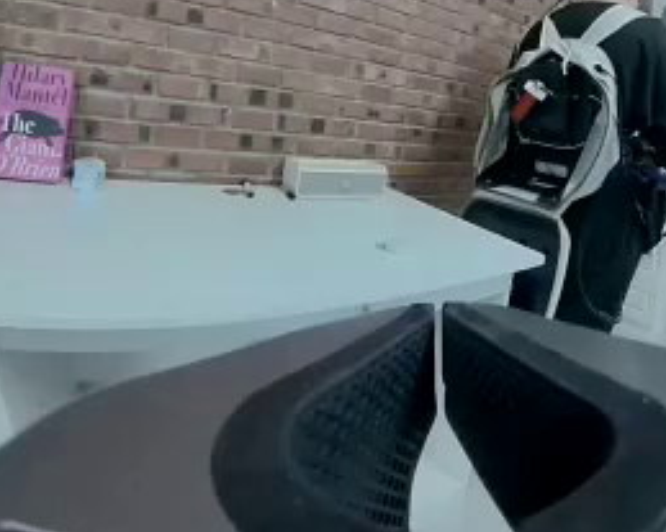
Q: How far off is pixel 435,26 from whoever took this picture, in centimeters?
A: That's 105.4 cm.
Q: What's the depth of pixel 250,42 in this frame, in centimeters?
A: It's roughly 87.5 cm from the lens.
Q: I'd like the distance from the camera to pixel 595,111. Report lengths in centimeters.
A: Roughly 67.0 cm.
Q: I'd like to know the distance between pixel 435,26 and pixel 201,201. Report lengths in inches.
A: Best guess: 35.2 in.
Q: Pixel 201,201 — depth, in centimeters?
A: 83.8 cm or so.
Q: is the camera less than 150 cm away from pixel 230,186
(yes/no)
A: yes
